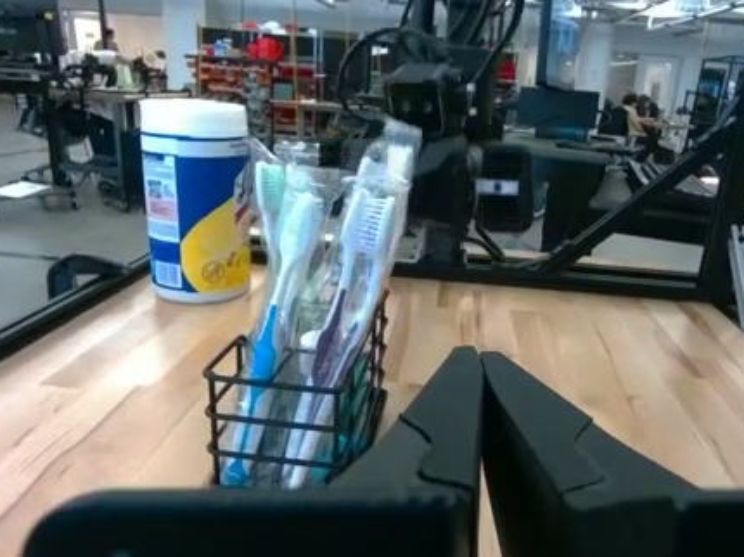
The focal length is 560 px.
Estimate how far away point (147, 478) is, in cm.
38.7
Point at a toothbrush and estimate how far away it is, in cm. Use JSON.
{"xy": [301, 232], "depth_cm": 29.9}
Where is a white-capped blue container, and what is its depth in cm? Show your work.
Pixel: (198, 177)
Edge pixels: (193, 98), (204, 302)
Apparent size = sqrt((204 - 193)^2 + (302 - 98)^2) = 204 px
Actual size ≈ 23.5 cm
Distance = focal length * actual size / apparent size = 560 * 23.5 / 204 = 64.5 cm
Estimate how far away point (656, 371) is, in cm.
60.3
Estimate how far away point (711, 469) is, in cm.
44.9
